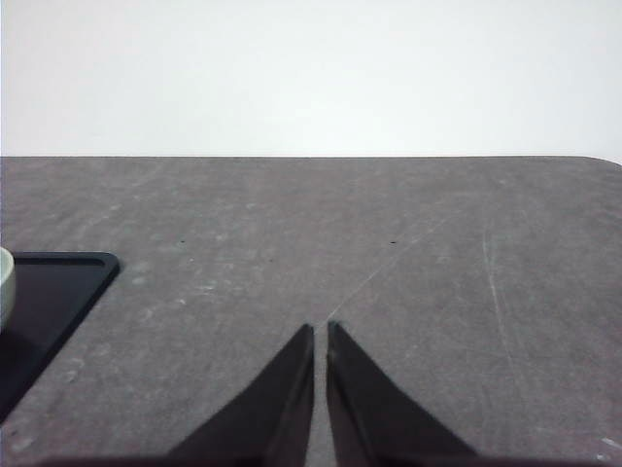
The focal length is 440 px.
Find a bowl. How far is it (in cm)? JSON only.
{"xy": [5, 288], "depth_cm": 29.9}
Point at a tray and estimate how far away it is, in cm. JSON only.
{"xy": [53, 292], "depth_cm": 38.5}
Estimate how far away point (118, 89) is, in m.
0.69
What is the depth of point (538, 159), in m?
0.72
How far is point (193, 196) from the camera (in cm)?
58.5
